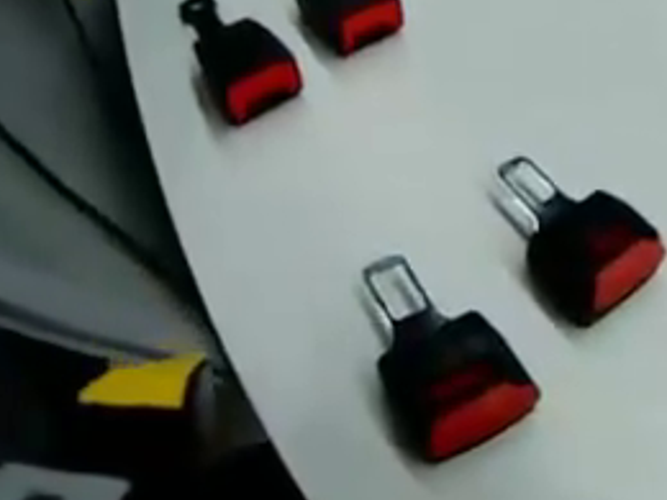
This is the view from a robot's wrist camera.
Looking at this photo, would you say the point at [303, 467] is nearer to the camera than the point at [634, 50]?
yes
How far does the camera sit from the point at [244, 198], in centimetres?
28.3cm
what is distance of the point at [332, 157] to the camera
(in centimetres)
28.9cm
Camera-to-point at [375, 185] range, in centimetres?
27.6cm
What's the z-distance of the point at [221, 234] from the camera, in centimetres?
27.3cm
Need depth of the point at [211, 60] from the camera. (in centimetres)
30.1cm
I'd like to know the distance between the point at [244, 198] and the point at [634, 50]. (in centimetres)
26.7cm
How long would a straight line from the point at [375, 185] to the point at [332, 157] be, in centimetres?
3.1cm
